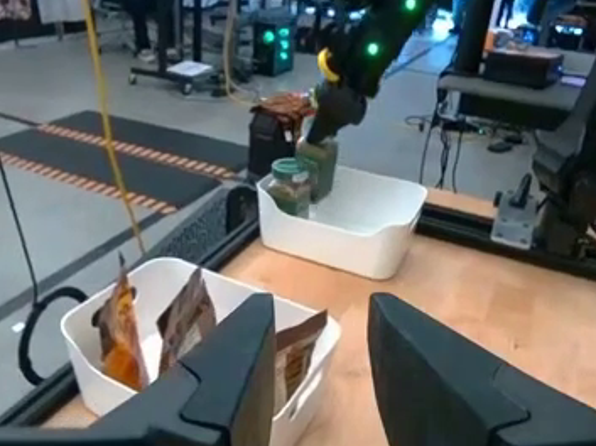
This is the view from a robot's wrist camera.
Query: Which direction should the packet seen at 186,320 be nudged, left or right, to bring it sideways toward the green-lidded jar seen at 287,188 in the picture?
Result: Right.
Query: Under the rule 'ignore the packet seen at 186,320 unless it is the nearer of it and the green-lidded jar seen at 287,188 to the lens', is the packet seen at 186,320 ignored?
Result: No.
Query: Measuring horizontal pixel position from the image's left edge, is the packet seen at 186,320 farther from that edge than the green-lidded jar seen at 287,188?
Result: No.
